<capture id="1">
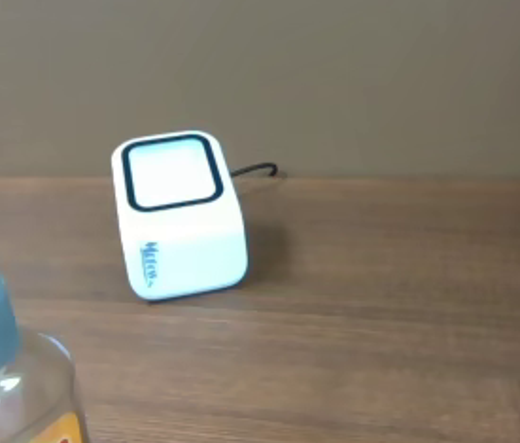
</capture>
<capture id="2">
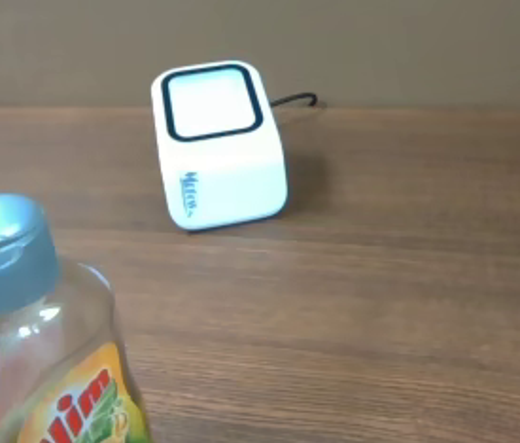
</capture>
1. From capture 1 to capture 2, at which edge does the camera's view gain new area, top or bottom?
bottom
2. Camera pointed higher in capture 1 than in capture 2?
yes
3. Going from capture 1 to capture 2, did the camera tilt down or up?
down
